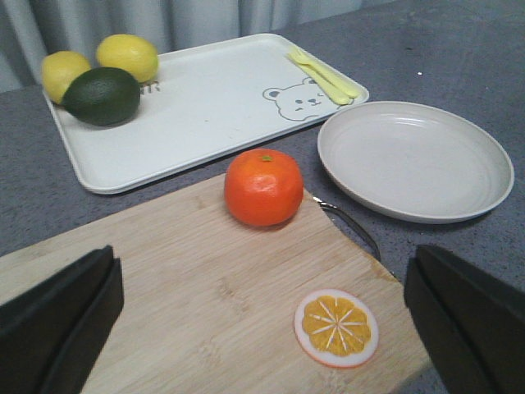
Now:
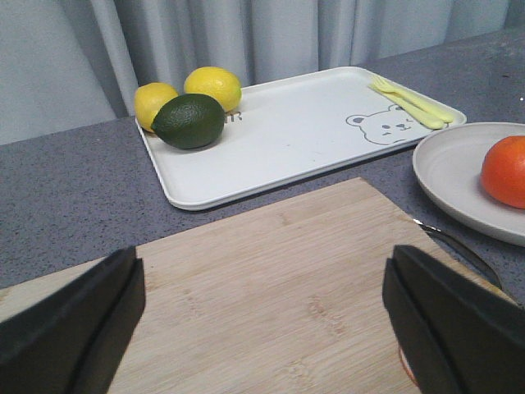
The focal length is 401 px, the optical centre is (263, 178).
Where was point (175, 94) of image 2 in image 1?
[87, 66]
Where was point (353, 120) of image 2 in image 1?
[270, 93]
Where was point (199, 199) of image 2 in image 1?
[114, 182]
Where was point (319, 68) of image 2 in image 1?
[240, 33]
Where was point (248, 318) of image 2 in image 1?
[163, 303]
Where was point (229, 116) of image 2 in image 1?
[146, 86]
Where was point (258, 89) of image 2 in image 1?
[177, 56]
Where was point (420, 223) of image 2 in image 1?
[319, 201]
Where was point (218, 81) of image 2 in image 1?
[133, 51]
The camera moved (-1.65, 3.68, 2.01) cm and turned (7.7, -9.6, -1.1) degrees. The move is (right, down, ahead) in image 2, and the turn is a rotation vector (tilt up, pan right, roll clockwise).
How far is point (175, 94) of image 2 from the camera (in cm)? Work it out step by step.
In image 1: (87, 66)
Lens distortion: small
With the camera's turn undone = (87, 66) rotated by (-7.7, 9.6, 1.1) degrees = (167, 124)
Parallax in y = 124 - 94 = 30 px
Pixels from centre = 124 - 178 = -54 px
Depth = (focal length * move down - pixels from centre * move ahead) / parallax = (401 * 3.68 - (-54) * 2.01) / 30 = (1475.68 - (-108.54)) / 30 = 1584.22 / 30 = 52.8 cm
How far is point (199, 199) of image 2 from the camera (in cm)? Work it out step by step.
In image 1: (114, 182)
Lens distortion: small
With the camera's turn undone = (114, 182) rotated by (-7.7, 9.6, 1.1) degrees = (185, 233)
Parallax in y = 233 - 199 = 34 px
Pixels from centre = 233 - 178 = 55 px
Depth = (focal length * move down - pixels from centre * move ahead) / parallax = (401 * 3.68 - 55 * 2.01) / 34 = (1475.68 - 110.55) / 34 = 1365.13 / 34 = 40.2 cm
